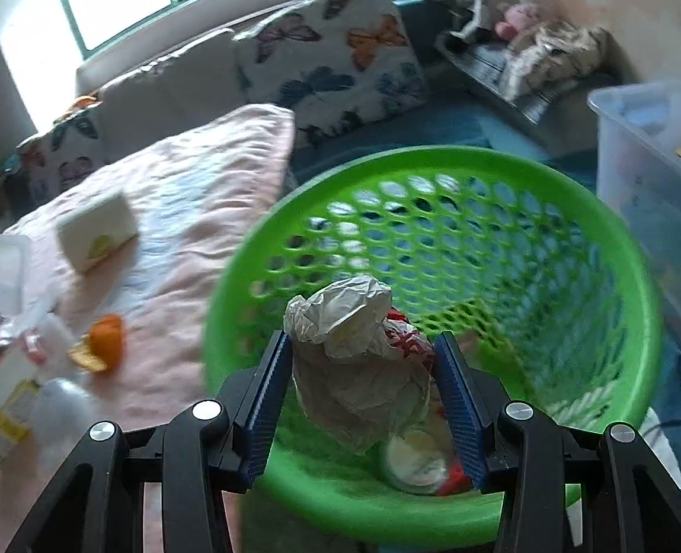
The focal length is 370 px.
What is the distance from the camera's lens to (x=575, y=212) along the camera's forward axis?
21.2 centimetres

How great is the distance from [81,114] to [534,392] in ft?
5.150

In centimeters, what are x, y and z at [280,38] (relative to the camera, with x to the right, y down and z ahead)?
(-20.2, -74.2, 95.9)

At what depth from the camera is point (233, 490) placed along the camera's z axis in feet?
0.214

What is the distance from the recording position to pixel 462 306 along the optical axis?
379 mm

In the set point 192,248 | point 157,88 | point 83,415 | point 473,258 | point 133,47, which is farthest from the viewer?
point 133,47

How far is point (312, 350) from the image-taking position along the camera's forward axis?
4.47 inches

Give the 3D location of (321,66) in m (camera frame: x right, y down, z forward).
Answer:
(-0.067, -0.648, 0.998)

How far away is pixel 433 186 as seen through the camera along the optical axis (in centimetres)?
28.8

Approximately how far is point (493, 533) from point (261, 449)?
0.337ft

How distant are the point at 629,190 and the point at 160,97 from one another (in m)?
1.304

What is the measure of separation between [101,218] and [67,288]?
3.87 inches

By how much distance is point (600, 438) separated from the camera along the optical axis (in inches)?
2.59

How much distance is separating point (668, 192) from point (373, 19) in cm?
101.1

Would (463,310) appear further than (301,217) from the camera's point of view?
Yes

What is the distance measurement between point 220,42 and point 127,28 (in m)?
1.227

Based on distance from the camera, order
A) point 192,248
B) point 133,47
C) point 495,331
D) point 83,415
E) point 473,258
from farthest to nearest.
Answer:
point 133,47
point 495,331
point 473,258
point 192,248
point 83,415

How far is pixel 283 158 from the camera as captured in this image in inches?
15.72

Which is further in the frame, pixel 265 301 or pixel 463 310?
pixel 463 310

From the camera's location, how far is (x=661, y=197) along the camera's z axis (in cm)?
32.5

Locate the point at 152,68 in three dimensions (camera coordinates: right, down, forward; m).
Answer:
(-0.680, -0.711, 1.005)

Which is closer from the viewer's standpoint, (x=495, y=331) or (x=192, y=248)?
(x=192, y=248)

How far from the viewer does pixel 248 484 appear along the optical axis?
2.60 inches
